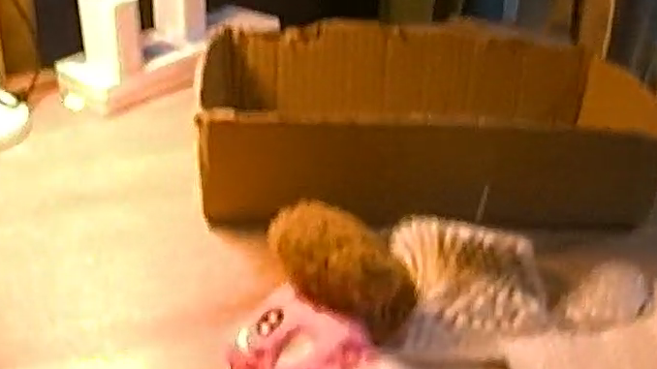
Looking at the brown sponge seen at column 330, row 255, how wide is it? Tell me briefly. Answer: Just about 3.5 centimetres.
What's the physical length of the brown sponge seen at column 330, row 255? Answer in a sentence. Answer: I'd put the brown sponge seen at column 330, row 255 at 6.3 centimetres.
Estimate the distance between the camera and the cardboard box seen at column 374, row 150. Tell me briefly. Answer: Estimated at 27.1 centimetres.
